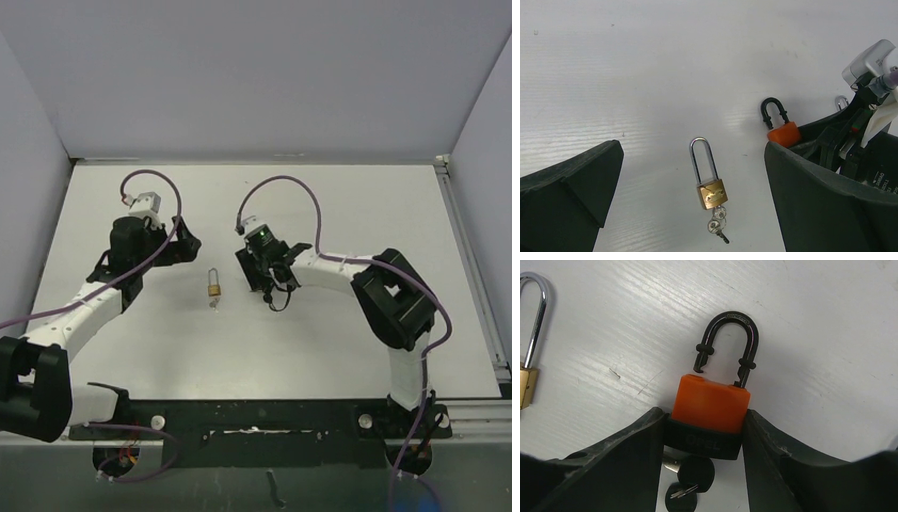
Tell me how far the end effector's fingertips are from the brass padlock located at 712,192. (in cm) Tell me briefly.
Estimated at 14.6 centimeters.
